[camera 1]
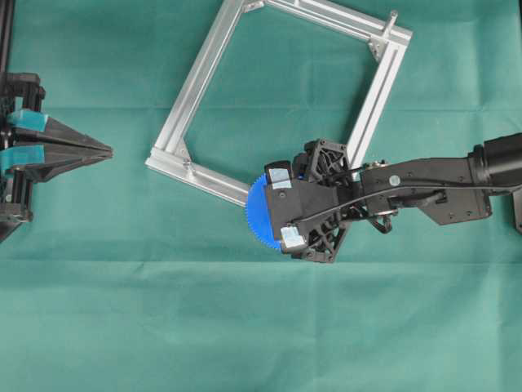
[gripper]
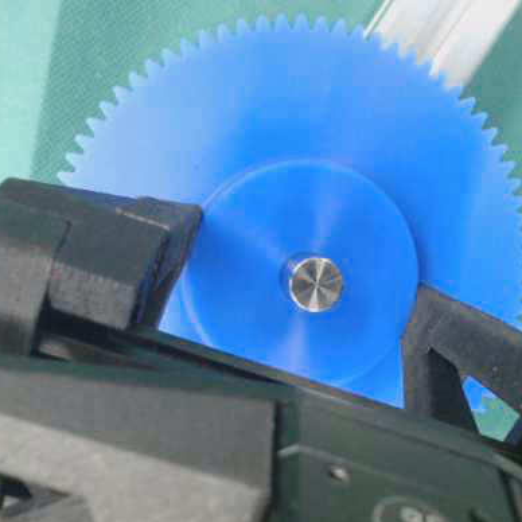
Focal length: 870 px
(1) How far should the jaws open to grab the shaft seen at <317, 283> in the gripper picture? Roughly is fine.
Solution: Somewhere near 1 cm.
